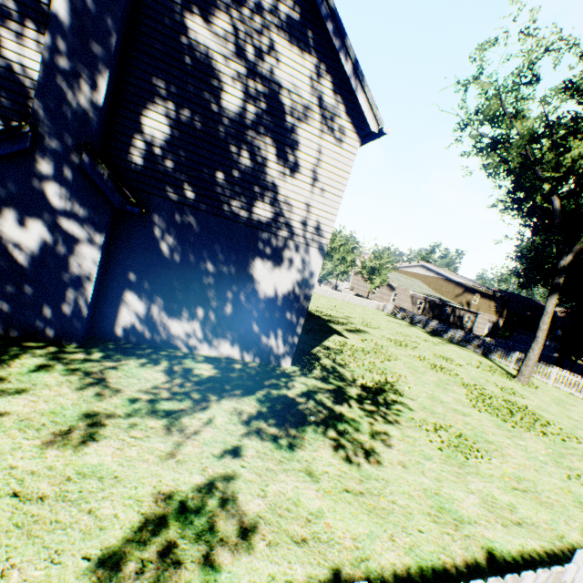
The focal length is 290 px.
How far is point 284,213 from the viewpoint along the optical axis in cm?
759

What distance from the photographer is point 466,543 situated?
408 centimetres

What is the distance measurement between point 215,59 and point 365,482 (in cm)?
882

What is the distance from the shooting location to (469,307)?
4488cm

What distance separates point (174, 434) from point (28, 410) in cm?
199

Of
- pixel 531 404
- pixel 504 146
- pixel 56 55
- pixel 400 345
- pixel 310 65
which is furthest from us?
pixel 504 146

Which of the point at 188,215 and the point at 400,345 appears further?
the point at 400,345

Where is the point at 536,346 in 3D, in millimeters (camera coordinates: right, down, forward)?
(13963, 3146, 16641)

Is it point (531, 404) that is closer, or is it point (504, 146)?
point (531, 404)

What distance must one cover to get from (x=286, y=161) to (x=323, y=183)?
1.14 meters

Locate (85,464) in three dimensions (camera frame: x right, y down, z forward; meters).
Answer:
(-2.49, 2.08, 3.51)

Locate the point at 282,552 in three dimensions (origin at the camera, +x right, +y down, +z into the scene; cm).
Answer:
(-9, 285, 319)

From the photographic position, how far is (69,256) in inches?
228

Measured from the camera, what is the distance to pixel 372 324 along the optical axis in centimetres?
2164

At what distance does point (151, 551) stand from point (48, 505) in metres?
1.17

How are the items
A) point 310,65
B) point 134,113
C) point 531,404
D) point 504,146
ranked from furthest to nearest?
point 504,146 > point 531,404 > point 310,65 > point 134,113

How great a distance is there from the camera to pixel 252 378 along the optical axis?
7113 mm

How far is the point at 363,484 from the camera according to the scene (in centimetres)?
463

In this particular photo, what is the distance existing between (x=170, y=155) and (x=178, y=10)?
2832 millimetres

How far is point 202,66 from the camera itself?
20.9ft

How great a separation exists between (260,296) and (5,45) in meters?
6.86

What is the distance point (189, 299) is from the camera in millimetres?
7281
